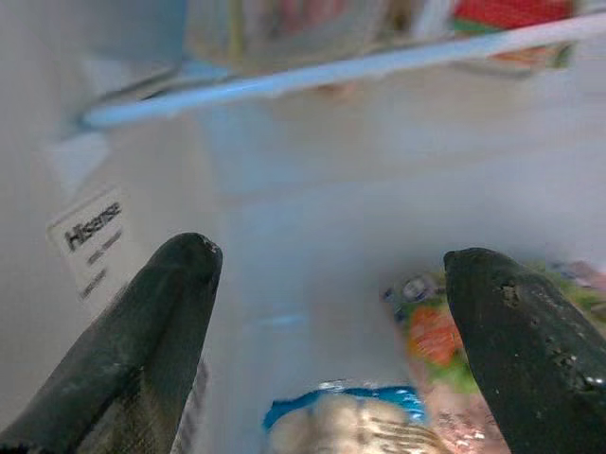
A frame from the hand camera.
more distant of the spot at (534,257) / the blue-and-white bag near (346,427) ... The spot at (534,257).
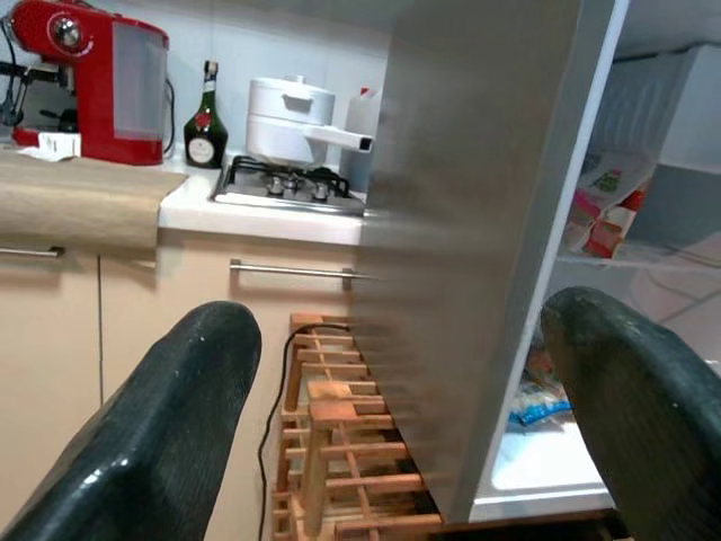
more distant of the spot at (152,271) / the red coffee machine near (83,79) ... The red coffee machine near (83,79).
